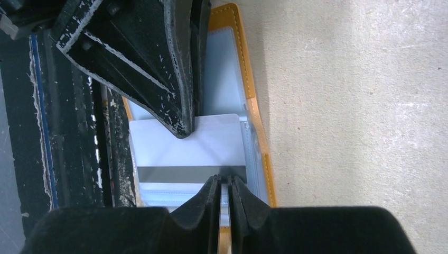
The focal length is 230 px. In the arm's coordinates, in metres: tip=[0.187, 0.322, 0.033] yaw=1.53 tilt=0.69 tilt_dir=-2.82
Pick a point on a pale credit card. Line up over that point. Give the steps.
Pale credit card: at (196, 139)
Spot straight below the gripper: (228, 167)
Gap right in the picture ≈ -0.023 m
Gap up in the picture ≈ 0.017 m
Picture right, in the arm's axes = (cos(yaw), sin(yaw)) = (cos(1.53), sin(1.53)) = (0.041, 0.999)
Picture up, in the arm's axes = (-sin(yaw), cos(yaw)) = (-0.999, 0.041)
Move = gap right * picture right + gap up * picture up = -0.023 * (0.041, 0.999) + 0.017 * (-0.999, 0.041) = (-0.018, -0.022) m
Target = tip + move = (0.187, 0.322) + (-0.018, -0.022) = (0.169, 0.300) m
Distance to move = sqrt((-0.018)^2 + (-0.022)^2) = 0.028 m
Lined up to begin with (within 0.02 m)? 0.028 >= 0.02, so no
